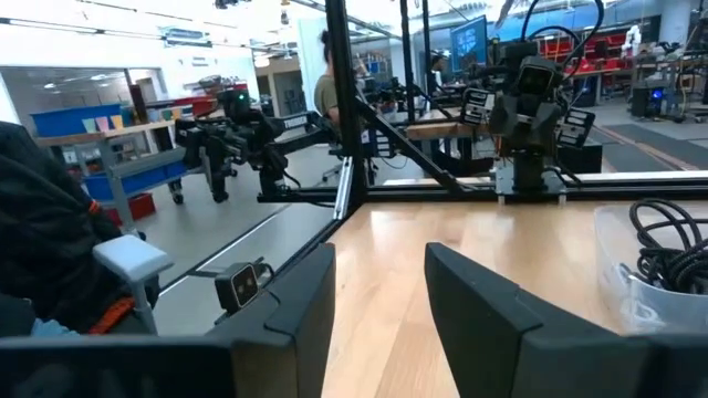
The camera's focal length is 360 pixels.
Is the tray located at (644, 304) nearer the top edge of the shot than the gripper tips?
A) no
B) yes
A) no
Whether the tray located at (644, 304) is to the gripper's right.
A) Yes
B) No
A) Yes
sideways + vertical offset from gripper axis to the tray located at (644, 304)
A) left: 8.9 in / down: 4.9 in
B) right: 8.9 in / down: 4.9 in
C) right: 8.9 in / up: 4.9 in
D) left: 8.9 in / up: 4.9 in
B) right: 8.9 in / down: 4.9 in
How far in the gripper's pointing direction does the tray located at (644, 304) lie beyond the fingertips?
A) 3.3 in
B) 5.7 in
B) 5.7 in
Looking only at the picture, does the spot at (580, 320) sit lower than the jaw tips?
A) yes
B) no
A) yes
